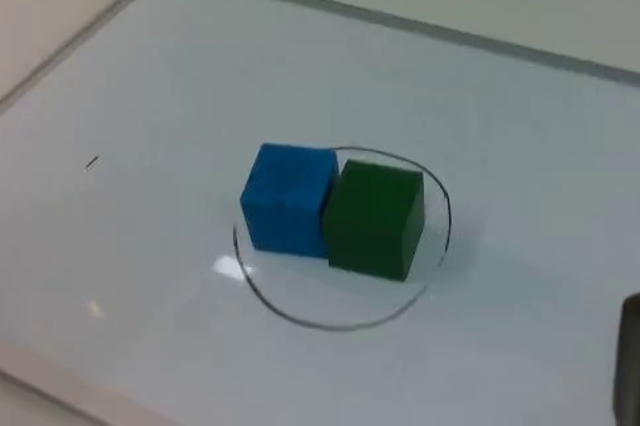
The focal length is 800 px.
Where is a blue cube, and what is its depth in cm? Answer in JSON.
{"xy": [289, 200], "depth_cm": 47.0}
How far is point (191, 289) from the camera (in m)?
0.493
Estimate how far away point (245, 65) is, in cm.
64.9
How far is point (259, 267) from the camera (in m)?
0.499
